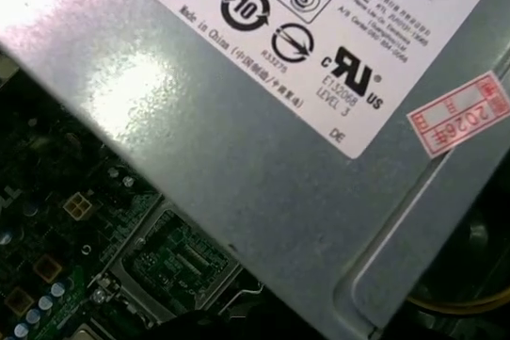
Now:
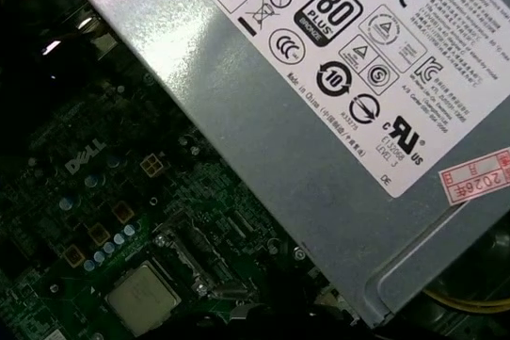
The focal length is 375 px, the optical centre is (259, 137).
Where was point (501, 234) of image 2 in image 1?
[474, 224]
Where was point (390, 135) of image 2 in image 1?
[334, 73]
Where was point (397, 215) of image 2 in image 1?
[361, 182]
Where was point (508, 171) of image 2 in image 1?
[495, 102]
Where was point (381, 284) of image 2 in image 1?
[356, 289]
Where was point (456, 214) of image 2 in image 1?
[441, 169]
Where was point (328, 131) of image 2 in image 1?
[247, 78]
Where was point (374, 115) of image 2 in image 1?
[306, 50]
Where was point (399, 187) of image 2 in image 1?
[357, 143]
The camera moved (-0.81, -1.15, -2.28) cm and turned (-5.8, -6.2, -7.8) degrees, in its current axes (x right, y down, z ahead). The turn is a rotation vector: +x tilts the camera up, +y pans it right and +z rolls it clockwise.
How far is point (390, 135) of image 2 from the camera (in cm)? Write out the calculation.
In image 1: (334, 73)
Lens distortion: small
Corrected for the turn = (334, 73) rotated by (5.8, 6.2, 7.8) degrees = (391, 45)
Disparity in y = 45 - 135 = -90 px
Pixels from centre = 45 - 137 = -92 px
Depth = (focal length * move down - pixels from centre * move ahead) / disparity = (375 * (-1.15) - (-92) * (-2.28)) / (-90) = (-431.25 - 209.76) / (-90) = -641.01 / (-90) = 7.1 cm
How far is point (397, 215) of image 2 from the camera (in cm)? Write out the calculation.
In image 1: (361, 182)
Lens distortion: small
Corrected for the turn = (361, 182) rotated by (5.8, 6.2, 7.8) degrees = (400, 161)
Disparity in y = 161 - 215 = -54 px
Pixels from centre = 161 - 137 = 24 px
Depth = (focal length * move down - pixels from centre * move ahead) / disparity = (375 * (-1.15) - 24 * (-2.28)) / (-54) = (-431.25 - (-54.72)) / (-54) = -376.53 / (-54) = 7.0 cm
